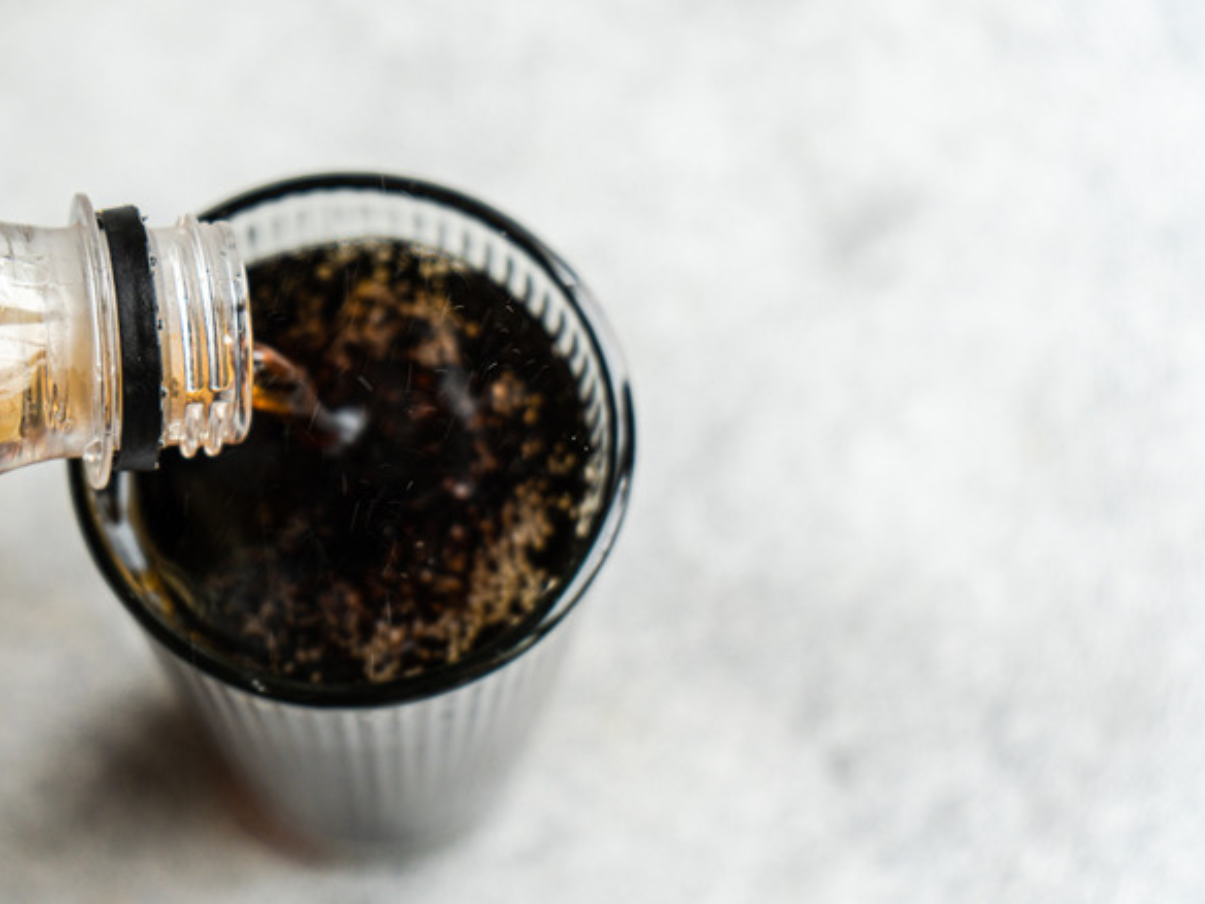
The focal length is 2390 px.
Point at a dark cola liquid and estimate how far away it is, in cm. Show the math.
Position in the image: (376, 473)
Opposite edges: (240, 659), (508, 296)
Size in the image = sqrt((508 - 240)**2 + (659 - 296)**2) = 451 px
Actual size ~ 6.3 cm
Distance from the camera = focal length * actual size / size in the image = 2390 * 6.3 / 451 = 33.4 cm
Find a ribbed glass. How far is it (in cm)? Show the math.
Position in the image: (426, 715)
Opposite edges: (345, 845), (457, 195)
Size in the image = sqrt((457 - 345)**2 + (845 - 195)**2) = 660 px
Actual size ~ 9.3 cm
Distance from the camera = focal length * actual size / size in the image = 2390 * 9.3 / 660 = 33.7 cm
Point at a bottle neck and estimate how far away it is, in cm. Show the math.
Position in the image: (174, 337)
Opposite edges: (168, 228), (184, 455)
Size in the image = sqrt((184 - 168)**2 + (455 - 228)**2) = 228 px
Actual size ~ 2.8 cm
Distance from the camera = focal length * actual size / size in the image = 2390 * 2.8 / 228 = 29.4 cm
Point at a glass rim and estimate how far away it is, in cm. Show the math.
Position in the image: (492, 649)
Opposite edges: (244, 690), (566, 265)
Size in the image = sqrt((566 - 244)**2 + (690 - 265)**2) = 533 px
Actual size ~ 6.9 cm
Distance from the camera = focal length * actual size / size in the image = 2390 * 6.9 / 533 = 30.9 cm
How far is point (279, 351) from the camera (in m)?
0.34
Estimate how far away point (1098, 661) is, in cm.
40.2
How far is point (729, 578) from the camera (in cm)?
40.4
